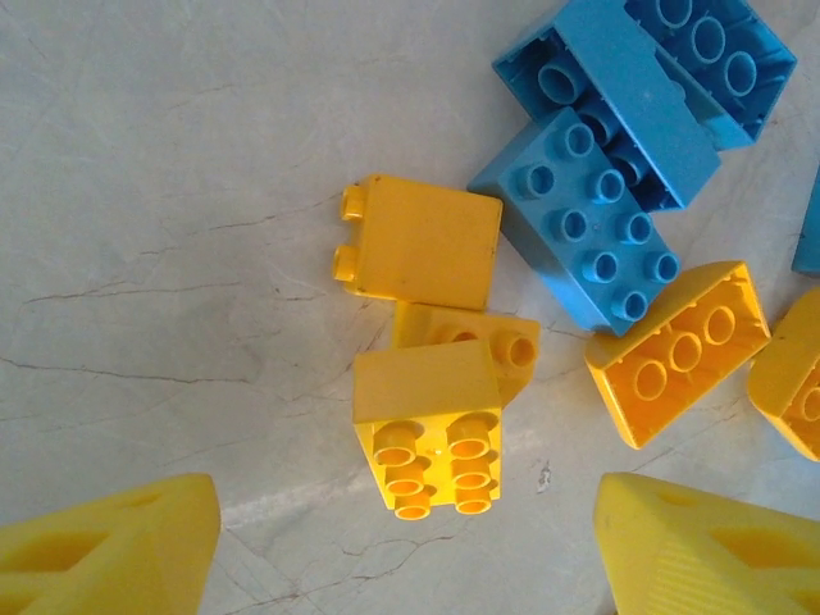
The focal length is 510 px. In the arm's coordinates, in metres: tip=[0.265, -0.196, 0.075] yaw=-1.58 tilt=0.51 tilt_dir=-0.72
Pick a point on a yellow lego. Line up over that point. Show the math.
Yellow lego: pixel (429, 429)
Spot straight below the gripper: (377, 463)
Error right in the image ≈ 0.011 m
Error up in the image ≈ 0.007 m
Image right, in the arm's axes = (cos(yaw), sin(yaw)) = (cos(-1.58), sin(-1.58)) = (-0.009, -1.000)
Image up, in the arm's axes = (-sin(yaw), cos(yaw)) = (1.000, -0.009)
Move = error right * image right + error up * image up = 0.011 * (-0.009, -1.000) + 0.007 * (1.000, -0.009) = (0.007, -0.011) m
Target = tip + move = (0.265, -0.196) + (0.007, -0.011) = (0.272, -0.207) m
Length of the move = sqrt(0.007^2 + (-0.011)^2) = 0.013 m
Lined up already (within 0.02 m)? 0.013 < 0.02, so yes
